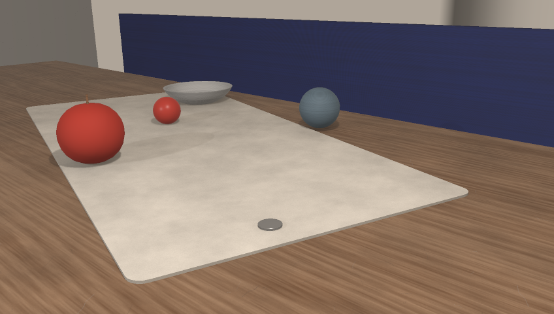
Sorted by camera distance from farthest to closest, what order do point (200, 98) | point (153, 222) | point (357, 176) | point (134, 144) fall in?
point (200, 98) → point (134, 144) → point (357, 176) → point (153, 222)

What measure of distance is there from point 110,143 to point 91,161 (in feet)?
0.095

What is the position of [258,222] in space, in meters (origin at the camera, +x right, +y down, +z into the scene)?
(-0.015, 0.053, 0.437)

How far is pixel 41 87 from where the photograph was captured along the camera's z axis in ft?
3.616

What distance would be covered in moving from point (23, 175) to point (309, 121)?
0.352m

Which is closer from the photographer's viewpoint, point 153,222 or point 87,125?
point 153,222

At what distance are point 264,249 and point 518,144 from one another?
0.409 metres

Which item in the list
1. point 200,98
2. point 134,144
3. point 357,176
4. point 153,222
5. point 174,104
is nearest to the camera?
point 153,222

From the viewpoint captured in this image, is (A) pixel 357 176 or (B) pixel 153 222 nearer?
(B) pixel 153 222

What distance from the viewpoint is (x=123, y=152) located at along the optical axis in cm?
64.1

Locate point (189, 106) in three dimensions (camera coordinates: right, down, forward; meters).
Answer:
(-0.145, -0.084, 0.890)

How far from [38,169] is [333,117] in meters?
0.365

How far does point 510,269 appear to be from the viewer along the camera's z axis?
0.368m

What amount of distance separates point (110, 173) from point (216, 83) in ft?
1.413

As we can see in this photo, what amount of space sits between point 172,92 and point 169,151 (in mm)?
257

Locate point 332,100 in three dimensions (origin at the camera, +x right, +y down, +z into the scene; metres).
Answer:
(0.074, -0.075, 0.712)

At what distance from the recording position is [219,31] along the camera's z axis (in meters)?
1.347

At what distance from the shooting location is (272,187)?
0.520m

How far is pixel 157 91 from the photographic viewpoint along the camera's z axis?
104.1 centimetres

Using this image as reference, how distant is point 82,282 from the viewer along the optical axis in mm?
359

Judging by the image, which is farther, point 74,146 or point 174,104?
point 174,104

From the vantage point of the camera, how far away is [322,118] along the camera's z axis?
711 millimetres

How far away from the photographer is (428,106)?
989mm
